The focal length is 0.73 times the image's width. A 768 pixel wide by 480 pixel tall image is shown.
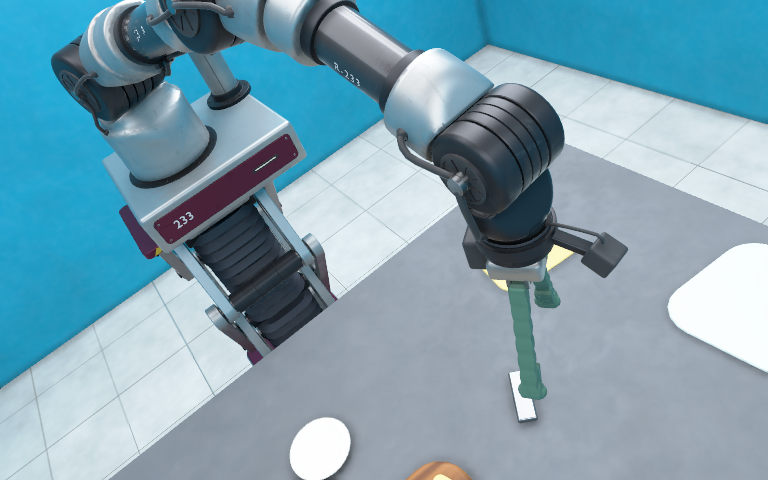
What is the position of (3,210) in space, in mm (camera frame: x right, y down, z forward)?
(-1408, -109, 2101)

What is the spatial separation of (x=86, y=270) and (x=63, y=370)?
1.379 feet

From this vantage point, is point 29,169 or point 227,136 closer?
point 227,136

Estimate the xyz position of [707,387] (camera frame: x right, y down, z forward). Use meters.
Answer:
(0.430, 0.196, 0.755)

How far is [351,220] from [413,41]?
3.305ft

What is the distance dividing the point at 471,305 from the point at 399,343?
0.139 metres

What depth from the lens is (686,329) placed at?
2.668 ft

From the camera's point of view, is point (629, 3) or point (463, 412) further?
point (629, 3)

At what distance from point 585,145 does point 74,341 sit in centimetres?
230.2

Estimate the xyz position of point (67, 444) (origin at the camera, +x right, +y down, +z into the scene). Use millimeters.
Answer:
(-1148, 742, 2059)

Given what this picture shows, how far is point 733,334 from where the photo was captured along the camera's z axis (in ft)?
2.581

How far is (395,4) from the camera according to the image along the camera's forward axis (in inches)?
104.01

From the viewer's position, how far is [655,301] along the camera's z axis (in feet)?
2.841

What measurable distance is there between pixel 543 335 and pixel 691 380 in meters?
0.209

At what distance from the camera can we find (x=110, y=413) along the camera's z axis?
209.6cm

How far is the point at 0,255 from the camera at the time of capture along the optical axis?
2.163 meters

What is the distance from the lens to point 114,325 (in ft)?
8.010

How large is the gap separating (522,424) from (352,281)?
1.404 metres

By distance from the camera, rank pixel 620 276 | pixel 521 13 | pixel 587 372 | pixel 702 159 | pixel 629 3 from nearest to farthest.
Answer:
1. pixel 587 372
2. pixel 620 276
3. pixel 702 159
4. pixel 629 3
5. pixel 521 13

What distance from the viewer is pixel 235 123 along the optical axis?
1.007 m

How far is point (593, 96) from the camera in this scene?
2471 millimetres

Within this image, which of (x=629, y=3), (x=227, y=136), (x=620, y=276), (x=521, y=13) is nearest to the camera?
(x=620, y=276)

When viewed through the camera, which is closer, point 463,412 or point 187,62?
point 463,412
